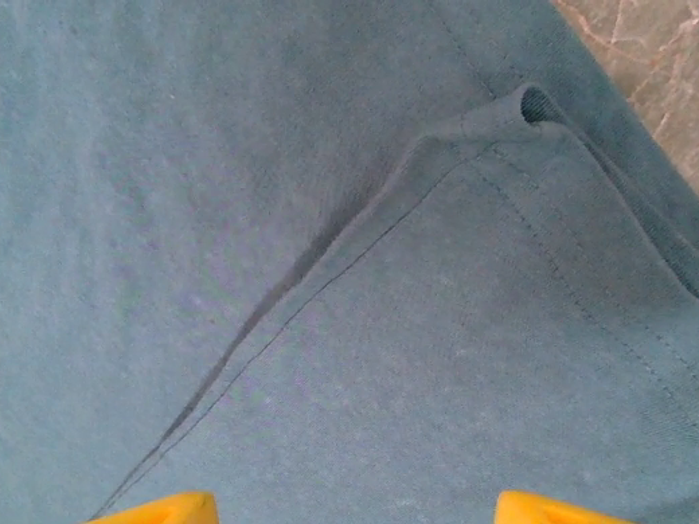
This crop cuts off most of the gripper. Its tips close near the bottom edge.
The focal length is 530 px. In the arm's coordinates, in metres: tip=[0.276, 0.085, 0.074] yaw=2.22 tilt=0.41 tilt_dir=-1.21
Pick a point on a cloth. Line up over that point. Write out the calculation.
Cloth: pixel (355, 269)
Going straight down, the gripper lands at: (439, 378)
Offset right in the image ≈ -0.024 m
Offset up in the image ≈ 0.030 m
Image right, in the arm's axes = (cos(yaw), sin(yaw)) = (cos(2.22), sin(2.22)) = (-0.605, 0.797)
Image up, in the arm's axes = (-sin(yaw), cos(yaw)) = (-0.797, -0.605)
Move = offset right · image right + offset up · image up = -0.024 · (-0.605, 0.797) + 0.030 · (-0.797, -0.605) = (-0.009, -0.037) m
New position = tip + move = (0.276, 0.085) + (-0.009, -0.037) = (0.267, 0.048) m
Distance to move = √((-0.009)² + (-0.037)²) = 0.038 m
Already lined up (within 0.02 m)? 0.038 ≥ 0.02, so no
